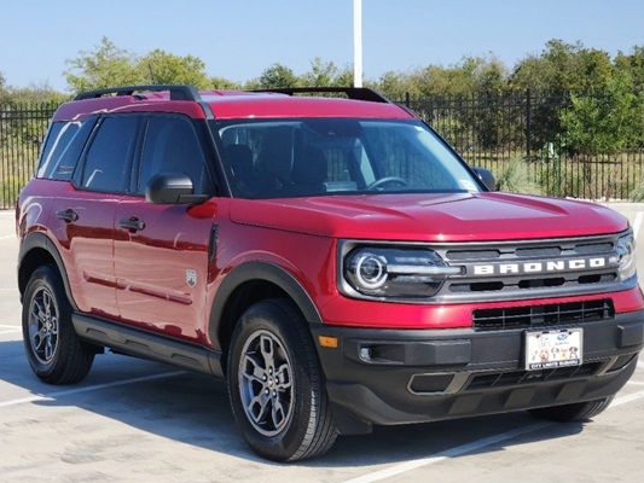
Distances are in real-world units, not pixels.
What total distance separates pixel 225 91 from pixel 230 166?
148 centimetres

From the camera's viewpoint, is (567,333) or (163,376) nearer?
(567,333)

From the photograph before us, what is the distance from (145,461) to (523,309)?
7.03 ft

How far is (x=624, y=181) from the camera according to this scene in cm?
2968

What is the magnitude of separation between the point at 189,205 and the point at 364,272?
156 centimetres

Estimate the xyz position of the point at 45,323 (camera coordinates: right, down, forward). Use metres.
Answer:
(-1.96, 0.58, 9.31)

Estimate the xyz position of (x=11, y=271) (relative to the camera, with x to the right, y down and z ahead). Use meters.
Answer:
(-4.14, 0.40, 17.53)

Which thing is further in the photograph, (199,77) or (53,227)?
(199,77)

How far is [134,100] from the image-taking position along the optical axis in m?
8.74

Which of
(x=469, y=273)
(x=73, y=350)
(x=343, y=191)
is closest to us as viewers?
(x=469, y=273)

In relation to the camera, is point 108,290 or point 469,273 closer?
point 469,273

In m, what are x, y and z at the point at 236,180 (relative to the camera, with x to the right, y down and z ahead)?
(-0.48, -0.34, 7.39)

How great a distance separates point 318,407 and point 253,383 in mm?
605

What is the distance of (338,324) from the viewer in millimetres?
6343

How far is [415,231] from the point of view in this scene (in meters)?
6.33

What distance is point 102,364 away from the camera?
10269 millimetres

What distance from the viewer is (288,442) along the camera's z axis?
6.63m

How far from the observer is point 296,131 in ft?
25.5

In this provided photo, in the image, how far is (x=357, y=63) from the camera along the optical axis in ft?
70.1

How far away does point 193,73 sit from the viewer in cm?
6085

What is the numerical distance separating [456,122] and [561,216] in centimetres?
2362

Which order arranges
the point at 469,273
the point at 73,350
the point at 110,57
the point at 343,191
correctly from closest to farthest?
the point at 469,273 < the point at 343,191 < the point at 73,350 < the point at 110,57

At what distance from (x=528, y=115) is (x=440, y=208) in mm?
21067
